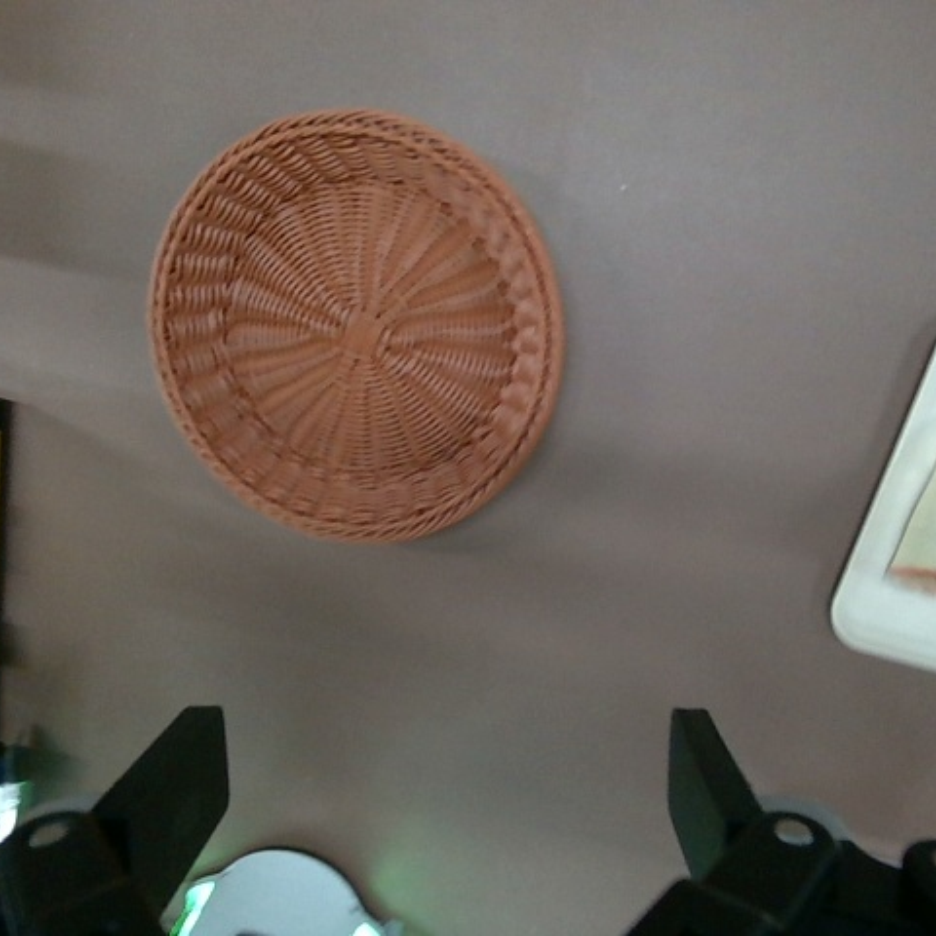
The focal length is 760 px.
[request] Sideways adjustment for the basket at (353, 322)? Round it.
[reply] 0.10 m left.
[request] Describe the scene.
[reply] A round, brownish-orange woven basket sits empty on a plain greyish surface. Part of a white object with rounded corners is visible at the right edge, with something pale and orange-edged on it. Black gripper fingers show at the bottom, near a pale rounded object with a green glow.
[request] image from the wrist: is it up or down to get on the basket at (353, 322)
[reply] Up, in the camera frame.
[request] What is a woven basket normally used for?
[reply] Holding or serving items such as bread or fruit.
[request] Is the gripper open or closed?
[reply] The gripper is open.
